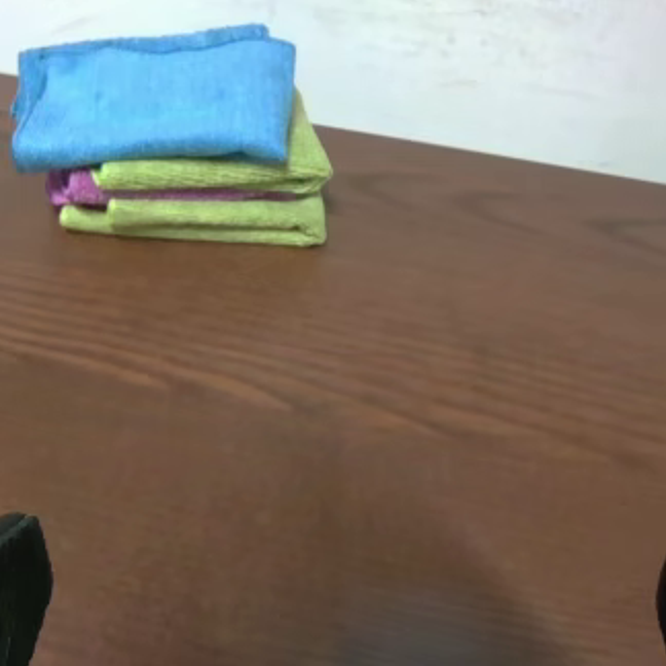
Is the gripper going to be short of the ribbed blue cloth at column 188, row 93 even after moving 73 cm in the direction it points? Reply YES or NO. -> NO
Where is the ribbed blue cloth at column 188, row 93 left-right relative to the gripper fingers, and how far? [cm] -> left by 9.9 cm
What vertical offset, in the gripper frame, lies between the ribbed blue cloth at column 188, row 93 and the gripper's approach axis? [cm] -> up by 1.6 cm
